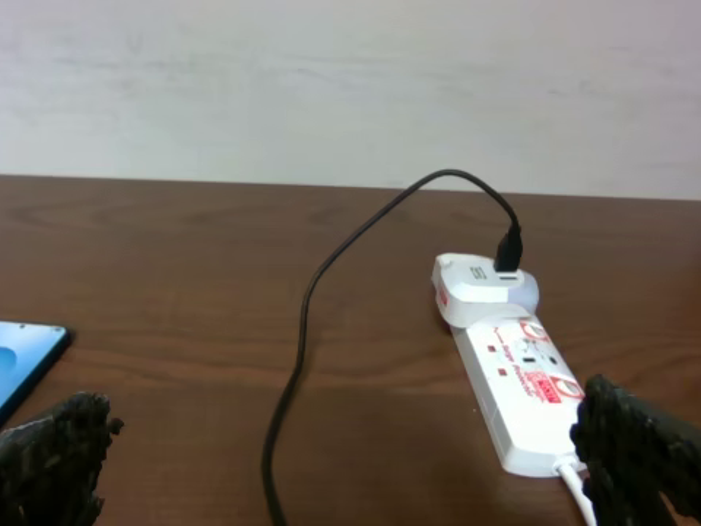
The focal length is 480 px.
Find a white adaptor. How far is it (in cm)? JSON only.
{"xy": [526, 386], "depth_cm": 29.6}
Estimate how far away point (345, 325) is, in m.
0.386
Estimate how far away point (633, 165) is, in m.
0.612
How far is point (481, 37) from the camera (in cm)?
53.2
